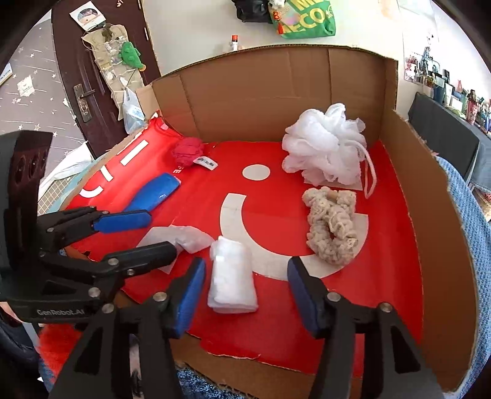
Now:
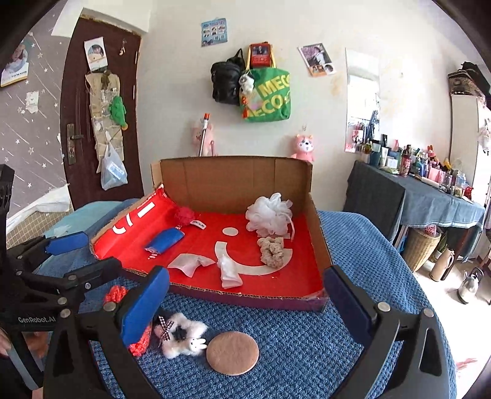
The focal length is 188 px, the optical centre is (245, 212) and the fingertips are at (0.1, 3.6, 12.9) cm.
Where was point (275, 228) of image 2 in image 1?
[338, 170]
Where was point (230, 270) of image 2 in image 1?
[230, 279]
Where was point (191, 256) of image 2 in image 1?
[169, 232]
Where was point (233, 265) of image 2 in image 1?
[245, 256]
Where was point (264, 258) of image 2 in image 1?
[313, 241]
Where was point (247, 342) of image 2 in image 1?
out of view
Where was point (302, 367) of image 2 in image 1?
out of view
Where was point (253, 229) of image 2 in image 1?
[296, 170]
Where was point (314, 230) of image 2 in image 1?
[417, 175]
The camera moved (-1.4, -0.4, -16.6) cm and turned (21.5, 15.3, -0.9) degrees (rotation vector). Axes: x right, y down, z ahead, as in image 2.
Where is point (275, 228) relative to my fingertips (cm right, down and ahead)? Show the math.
Match in image 1: (338, 170)
Lens distortion: too large to triangulate
Depth ≈ 33.3 cm
Right of the camera = (x - centre x) * depth / focal length = (275 - 245) * 33.3 / 188 = 5.3 cm
Down from the camera = (y - centre y) * depth / focal length = (228 - 212) * 33.3 / 188 = 2.8 cm
Offset = (right, down, depth) - fingertips = (5.3, 2.8, 33.3) - (0.1, 3.6, 12.9) = (5.2, -0.8, 20.4) cm
Between the fingers? no
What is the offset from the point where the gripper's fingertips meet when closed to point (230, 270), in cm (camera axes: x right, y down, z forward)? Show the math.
Match in image 1: (230, 279)
Lens distortion: small
Corrected for the turn = (230, 279) rotated by (-21.5, -15.3, 0.9) degrees = (163, 385)
Disparity in y = 385 - 270 = 115 px
Pixels from centre = 385 - 212 = 173 px
Depth = (focal length * move down - pixels from centre * move ahead) / disparity = (188 * (-0.4) - 173 * (-16.6)) / 115 = (-75.2 - (-2871.8)) / 115 = 2796.6 / 115 = 24.3 cm
Right of the camera ≈ -2.0 cm
Down from the camera ≈ 7.7 cm
Offset = (right, down, depth) - fingertips = (-2.0, 7.7, 24.3) - (0.1, 3.6, 12.9) = (-2.1, 4.1, 11.4) cm
Between the fingers? no
